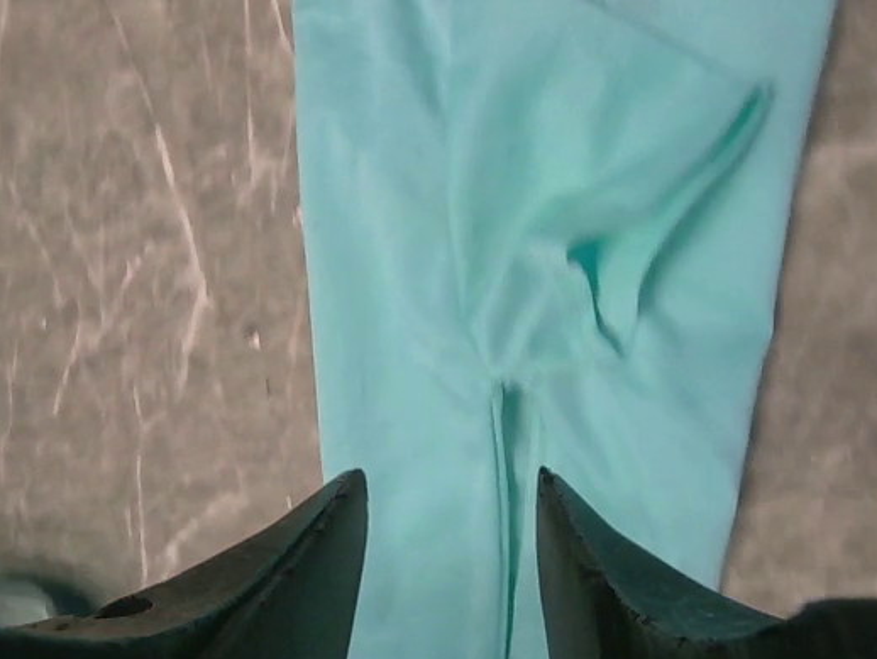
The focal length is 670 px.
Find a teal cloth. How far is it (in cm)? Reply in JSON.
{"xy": [547, 185], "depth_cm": 28.0}
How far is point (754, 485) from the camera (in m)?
0.306
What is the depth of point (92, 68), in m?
0.369
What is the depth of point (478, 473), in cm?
35.6
